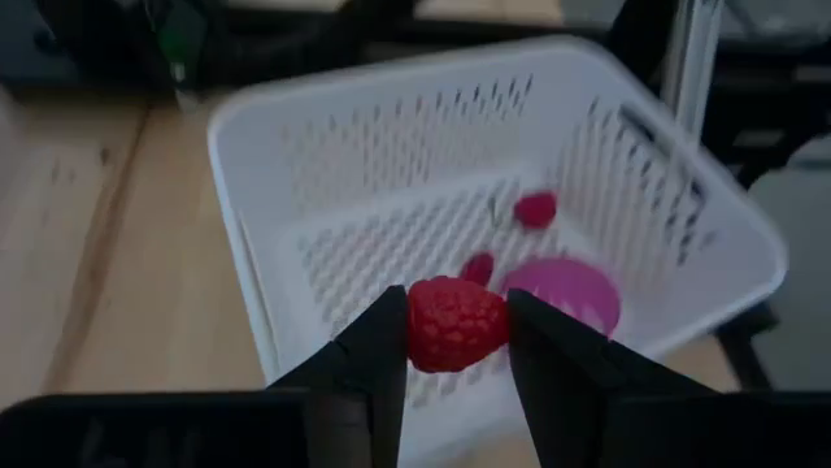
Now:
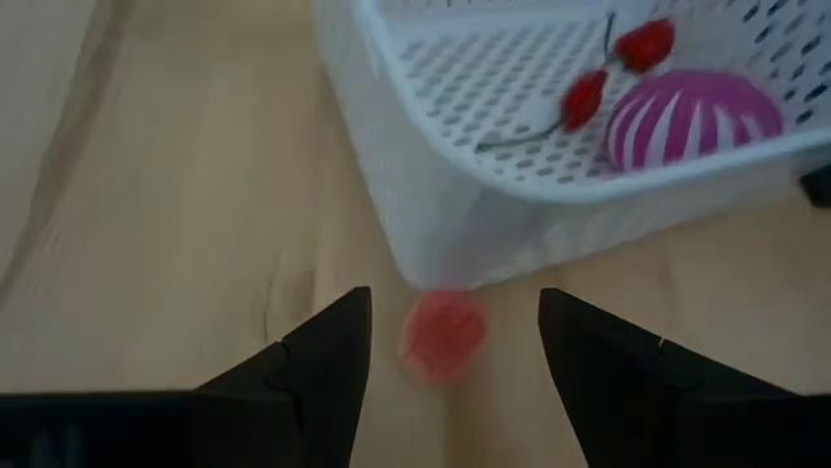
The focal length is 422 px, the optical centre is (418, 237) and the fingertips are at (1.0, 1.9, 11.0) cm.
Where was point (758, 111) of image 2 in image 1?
[597, 303]
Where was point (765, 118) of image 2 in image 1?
[603, 311]
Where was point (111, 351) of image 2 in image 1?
out of view
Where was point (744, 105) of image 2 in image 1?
[585, 299]
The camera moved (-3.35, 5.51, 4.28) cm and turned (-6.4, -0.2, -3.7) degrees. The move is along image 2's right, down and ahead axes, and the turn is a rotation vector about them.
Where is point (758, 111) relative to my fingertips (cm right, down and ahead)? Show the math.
Same point in image 1: (597, 303)
Lens distortion: small
Without the rotation = (597, 303) rotated by (6.4, 0.2, 3.7) degrees = (593, 267)
Shift in x = 593 - 758 = -165 px
Pixels from centre = 593 - 418 = 175 px
Depth = (focal length · move right - pixels from centre · move ahead) / shift = (422 · (-3.35) - 175 · 4.28) / (-165) = (-1413.7 - 749) / (-165) = -2162.7 / (-165) = 13.1 cm
Right of the camera ≈ 10.7 cm
Down from the camera ≈ -4.0 cm
From the fingertips = (right, down, depth) - fingertips = (10.7, -4.0, 13.1) - (1.0, 1.9, 11.0) = (9.7, -5.9, 2.1) cm
Is that point where the fingertips would close? no
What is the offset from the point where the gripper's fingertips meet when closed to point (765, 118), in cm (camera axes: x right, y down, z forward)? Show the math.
Same point in image 1: (603, 311)
Lens distortion: small
Without the rotation = (603, 311) rotated by (6.4, 0.2, 3.7) degrees = (598, 275)
Shift in x = 598 - 765 = -167 px
Pixels from centre = 598 - 418 = 180 px
Depth = (focal length · move right - pixels from centre · move ahead) / shift = (422 · (-3.35) - 180 · 4.28) / (-167) = (-1413.7 - 770.4) / (-167) = -2184.1 / (-167) = 13.1 cm
Right of the camera = (x - centre x) · depth / focal length = (765 - 418) · 13.1 / 422 = 10.8 cm
Down from the camera = (y - centre y) · depth / focal length = (118 - 237) · 13.1 / 422 = -3.7 cm
From the fingertips = (right, down, depth) - fingertips = (10.8, -3.7, 13.1) - (1.0, 1.9, 11.0) = (9.8, -5.6, 2.1) cm
Is that point where the fingertips would close? no
